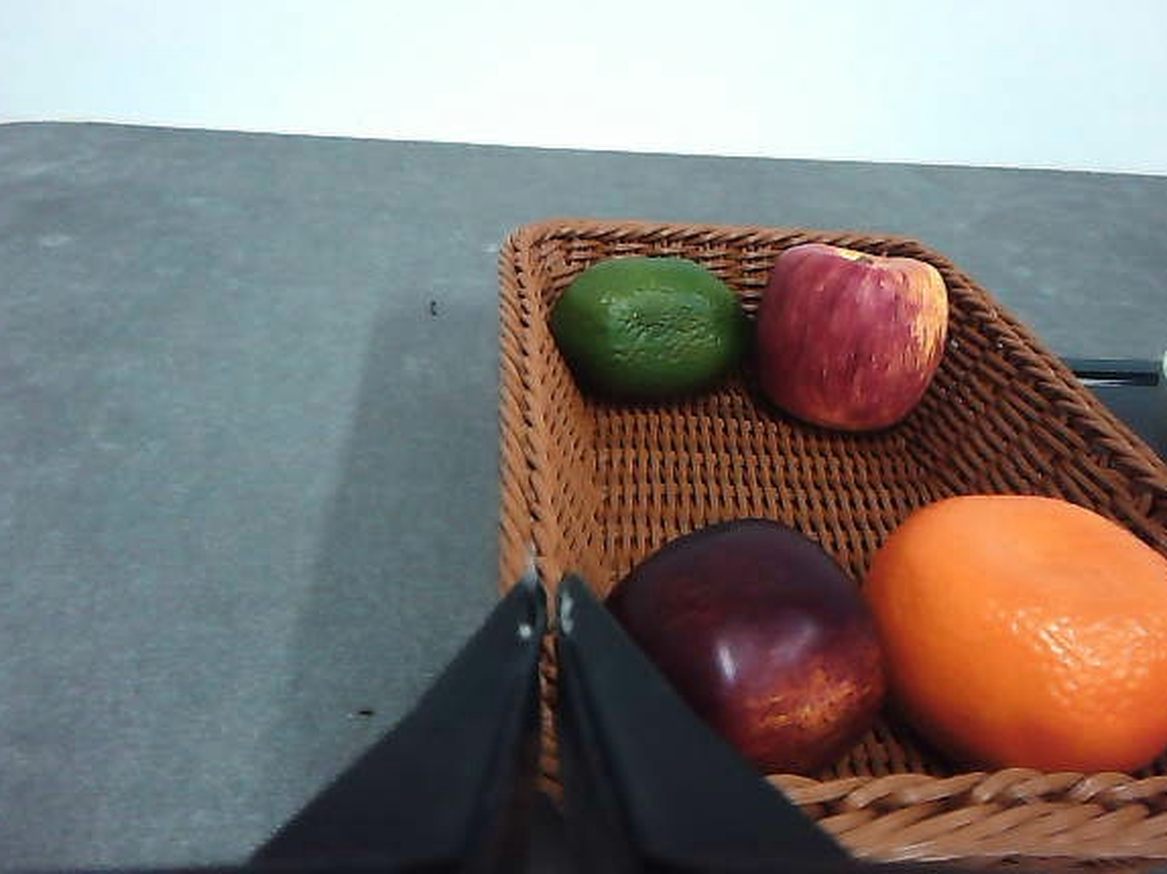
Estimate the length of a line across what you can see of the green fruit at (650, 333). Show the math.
Physical span ≈ 5.8 cm
Edge pixels: (650, 257), (650, 401)
Span in the image = 401 - 257 = 144 px
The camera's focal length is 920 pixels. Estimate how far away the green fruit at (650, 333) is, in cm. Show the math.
Depth = focal length × physical span / span in the image = 920 × 5.8 / 144 = 37.1 cm
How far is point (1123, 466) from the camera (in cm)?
28.2
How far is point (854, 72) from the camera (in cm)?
71.0
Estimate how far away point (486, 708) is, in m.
0.091
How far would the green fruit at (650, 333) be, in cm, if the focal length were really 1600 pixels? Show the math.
Depth = focal length × physical span / span in the image = 1600 × 5.8 / 144 = 64.4 cm
